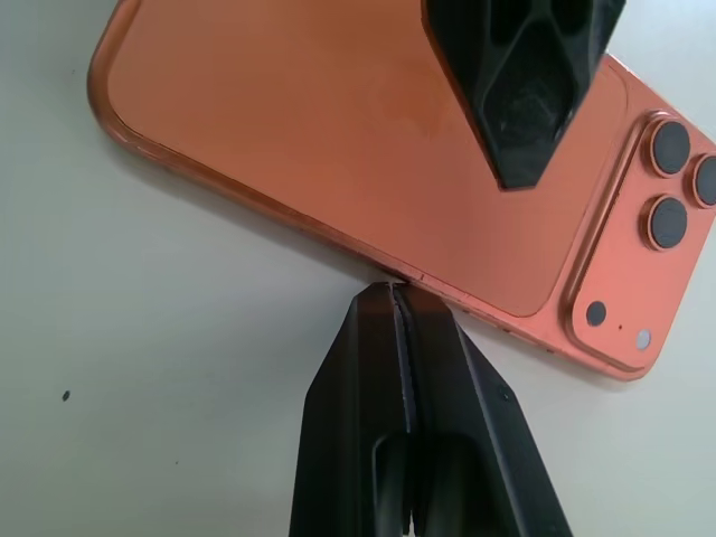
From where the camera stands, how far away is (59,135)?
0.277ft

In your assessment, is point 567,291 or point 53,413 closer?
point 53,413

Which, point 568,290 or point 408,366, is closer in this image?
point 408,366

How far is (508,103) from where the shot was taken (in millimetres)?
65

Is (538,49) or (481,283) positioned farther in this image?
(481,283)

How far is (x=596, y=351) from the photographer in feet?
0.387

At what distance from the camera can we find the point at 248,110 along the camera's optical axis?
81mm

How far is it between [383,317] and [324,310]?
0.029 metres

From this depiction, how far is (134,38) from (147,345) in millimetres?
56

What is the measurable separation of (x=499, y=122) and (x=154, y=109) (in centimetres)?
5.8

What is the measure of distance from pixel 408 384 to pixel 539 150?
0.139ft

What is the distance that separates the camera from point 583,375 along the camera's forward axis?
13.4cm

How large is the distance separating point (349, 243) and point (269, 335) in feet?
0.088

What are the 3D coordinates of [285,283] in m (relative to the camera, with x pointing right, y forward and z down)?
(-0.015, 0.098, 0.003)

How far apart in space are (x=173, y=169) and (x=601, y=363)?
12.0cm

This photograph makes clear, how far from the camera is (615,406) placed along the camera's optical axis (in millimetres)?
136

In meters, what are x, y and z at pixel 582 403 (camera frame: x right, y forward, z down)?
(0.069, 0.131, 0.041)

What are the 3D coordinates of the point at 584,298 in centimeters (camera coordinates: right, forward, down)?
(6.0, 11.4, 0.8)

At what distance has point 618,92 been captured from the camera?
12.0 cm

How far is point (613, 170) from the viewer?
11.9cm

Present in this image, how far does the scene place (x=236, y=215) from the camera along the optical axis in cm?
9.1
